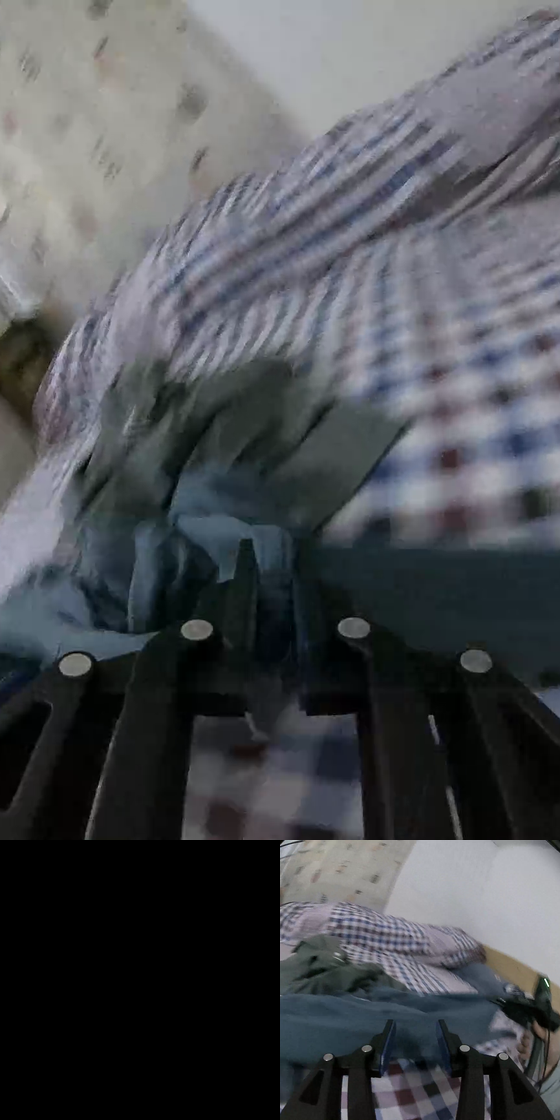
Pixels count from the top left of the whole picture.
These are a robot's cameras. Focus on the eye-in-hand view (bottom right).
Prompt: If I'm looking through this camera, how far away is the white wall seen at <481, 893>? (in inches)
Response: 53.0in

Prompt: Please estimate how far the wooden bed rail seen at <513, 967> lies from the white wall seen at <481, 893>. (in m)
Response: 1.100m

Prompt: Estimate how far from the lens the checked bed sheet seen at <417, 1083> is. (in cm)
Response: 15.5cm

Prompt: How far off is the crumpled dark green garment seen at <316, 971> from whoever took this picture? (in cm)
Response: 24.0cm

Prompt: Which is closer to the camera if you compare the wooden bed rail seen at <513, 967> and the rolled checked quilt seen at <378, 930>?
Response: the rolled checked quilt

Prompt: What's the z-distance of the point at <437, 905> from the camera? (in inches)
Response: 48.6in

